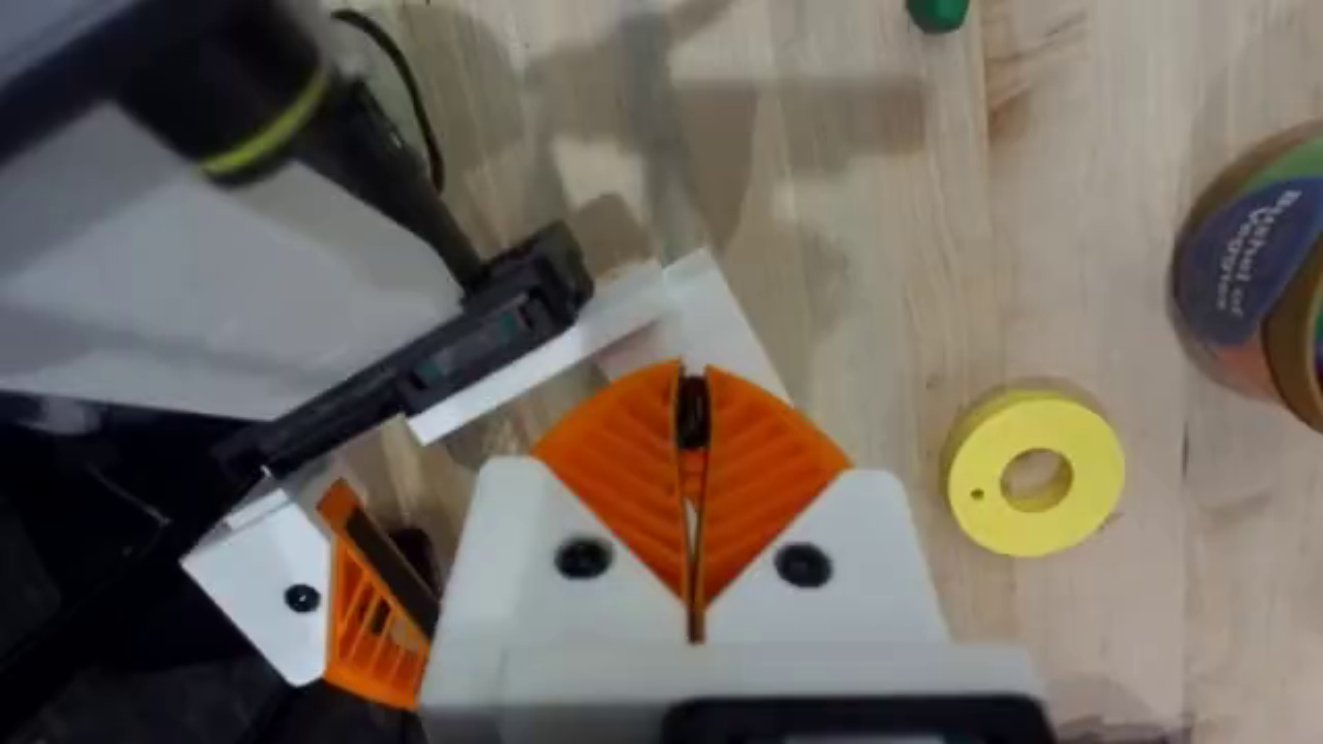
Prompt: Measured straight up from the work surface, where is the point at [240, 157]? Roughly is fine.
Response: 29 cm

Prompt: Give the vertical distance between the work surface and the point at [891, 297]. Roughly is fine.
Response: 0 cm

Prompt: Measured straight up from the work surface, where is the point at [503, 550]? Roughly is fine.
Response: 28 cm

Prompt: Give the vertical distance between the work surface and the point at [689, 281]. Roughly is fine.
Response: 18 cm

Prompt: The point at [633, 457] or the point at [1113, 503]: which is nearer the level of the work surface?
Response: The point at [1113, 503]

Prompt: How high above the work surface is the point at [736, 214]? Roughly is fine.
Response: 0 cm

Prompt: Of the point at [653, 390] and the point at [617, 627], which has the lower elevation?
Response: The point at [653, 390]

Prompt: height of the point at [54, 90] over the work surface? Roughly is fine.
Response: 30 cm

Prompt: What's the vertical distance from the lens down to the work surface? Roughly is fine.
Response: 37 cm

